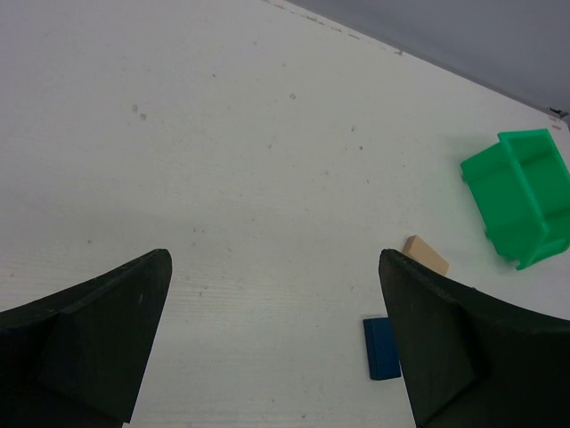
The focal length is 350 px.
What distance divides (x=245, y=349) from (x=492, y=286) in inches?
14.69

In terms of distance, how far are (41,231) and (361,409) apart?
0.33 m

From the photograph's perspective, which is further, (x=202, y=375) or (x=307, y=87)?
(x=307, y=87)

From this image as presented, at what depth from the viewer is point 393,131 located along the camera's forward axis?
0.49 meters

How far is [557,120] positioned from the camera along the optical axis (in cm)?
73.6

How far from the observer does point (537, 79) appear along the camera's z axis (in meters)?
0.67

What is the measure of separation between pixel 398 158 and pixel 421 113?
11.1 cm

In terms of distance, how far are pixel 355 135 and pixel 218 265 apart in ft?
0.84

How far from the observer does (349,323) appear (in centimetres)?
36.4

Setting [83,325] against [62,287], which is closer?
[83,325]

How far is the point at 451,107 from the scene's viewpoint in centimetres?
57.6

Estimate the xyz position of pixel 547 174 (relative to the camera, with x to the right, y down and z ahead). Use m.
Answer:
(0.395, -0.065, 0.528)

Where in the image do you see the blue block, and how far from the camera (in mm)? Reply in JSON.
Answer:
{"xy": [381, 348], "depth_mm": 353}

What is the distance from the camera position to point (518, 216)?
47.2cm

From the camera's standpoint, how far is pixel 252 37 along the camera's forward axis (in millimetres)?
440

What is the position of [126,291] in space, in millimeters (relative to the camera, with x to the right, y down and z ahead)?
(-52, 23, 108)

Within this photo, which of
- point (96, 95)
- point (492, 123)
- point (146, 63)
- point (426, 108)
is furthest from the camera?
point (492, 123)

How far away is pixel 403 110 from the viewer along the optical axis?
520mm
